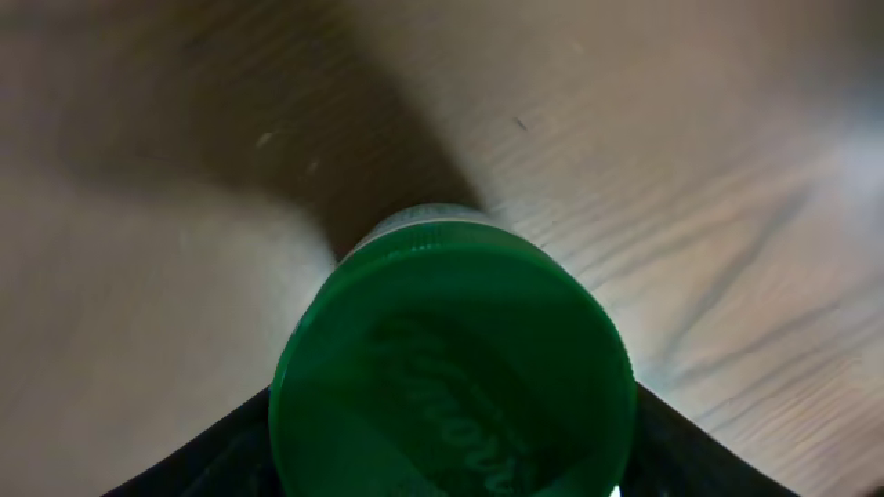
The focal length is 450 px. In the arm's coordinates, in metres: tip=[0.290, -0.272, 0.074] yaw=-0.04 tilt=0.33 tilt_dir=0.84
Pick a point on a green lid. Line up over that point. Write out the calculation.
Green lid: at (452, 392)
Going straight down, the gripper lands at: (440, 407)
Offset right in the picture ≈ -0.003 m
Offset up in the picture ≈ 0.015 m
Picture right, in the arm's axes = (cos(yaw), sin(yaw)) = (cos(-0.04), sin(-0.04)) = (0.999, -0.040)
Picture up, in the arm's axes = (-sin(yaw), cos(yaw)) = (0.040, 0.999)
Move = offset right × picture right + offset up × picture up = -0.003 × (0.999, -0.040) + 0.015 × (0.040, 0.999) = (-0.002, 0.015) m
Target = tip + move = (0.290, -0.272) + (-0.002, 0.015) = (0.288, -0.257) m
Length of the move = √((-0.002)² + 0.015²) = 0.015 m
Lined up before moving (within 0.02 m)? 0.015 < 0.02, so yes
